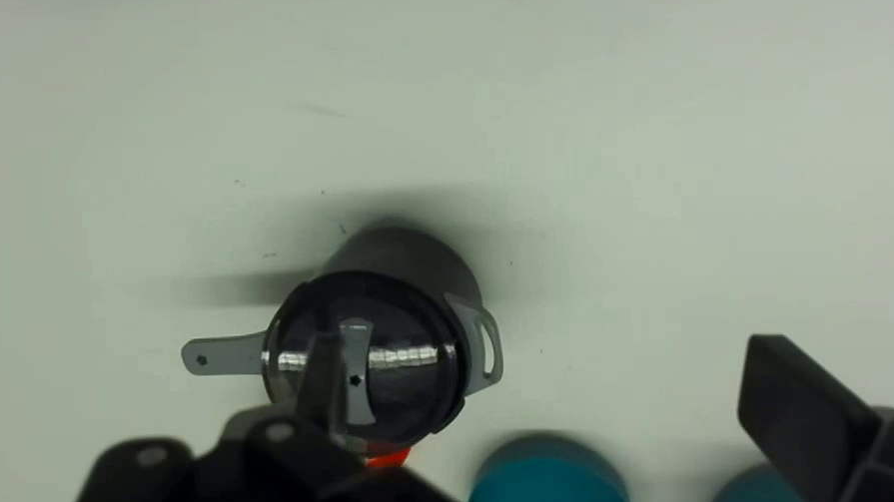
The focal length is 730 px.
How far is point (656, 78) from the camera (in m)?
0.410
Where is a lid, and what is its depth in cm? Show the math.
Position in the image: (400, 333)
Opposite edges: (281, 308), (456, 407)
Span in the image = √((456 − 281)² + (407 − 308)²) = 201 px
True span ≈ 11.4 cm
Depth = focal length × true span / span in the image = 730 × 11.4 / 201 = 41.4 cm
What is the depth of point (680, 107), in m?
0.414
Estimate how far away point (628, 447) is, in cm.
50.6
